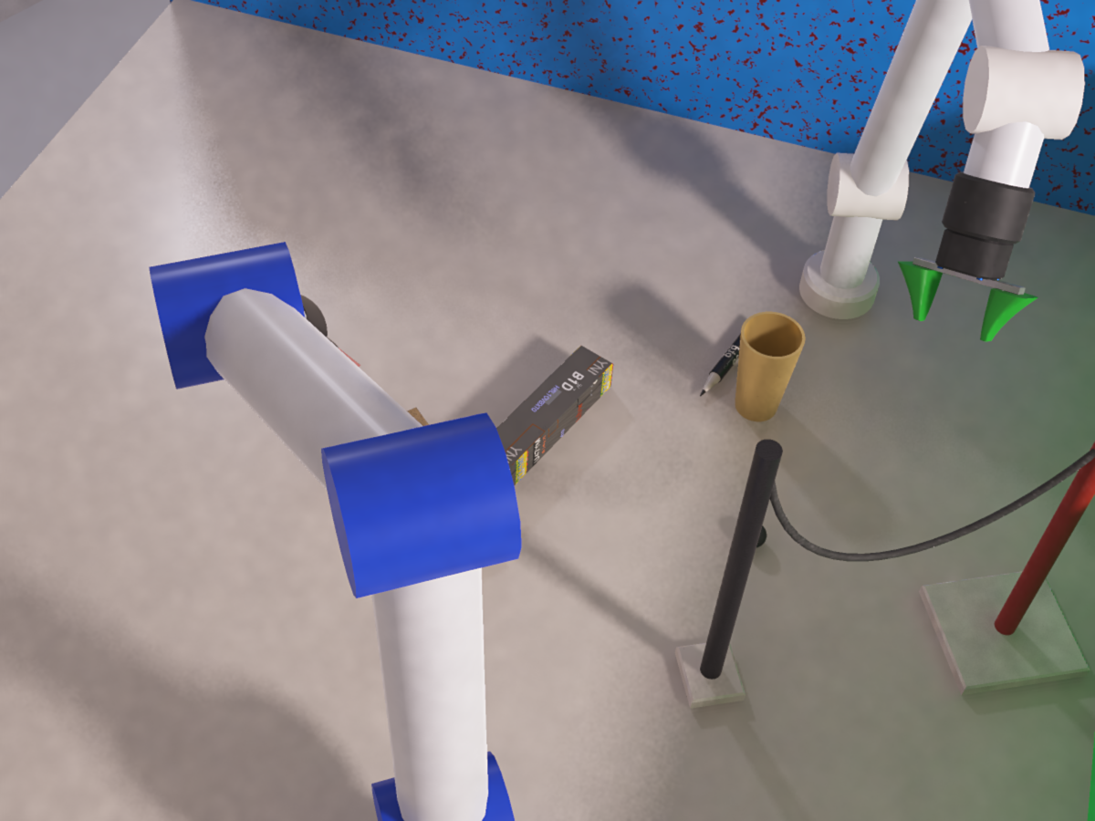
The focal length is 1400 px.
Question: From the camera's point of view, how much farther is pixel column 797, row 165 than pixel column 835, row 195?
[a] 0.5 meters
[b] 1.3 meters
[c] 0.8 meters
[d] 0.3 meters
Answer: [d] 0.3 meters

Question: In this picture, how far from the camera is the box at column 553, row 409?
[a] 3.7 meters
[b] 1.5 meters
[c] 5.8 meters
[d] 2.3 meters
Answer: [b] 1.5 meters

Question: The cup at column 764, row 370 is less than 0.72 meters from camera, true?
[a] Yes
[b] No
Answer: [b] No

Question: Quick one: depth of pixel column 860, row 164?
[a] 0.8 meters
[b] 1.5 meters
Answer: [b] 1.5 meters

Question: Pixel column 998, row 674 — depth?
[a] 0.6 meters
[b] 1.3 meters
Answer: [b] 1.3 meters

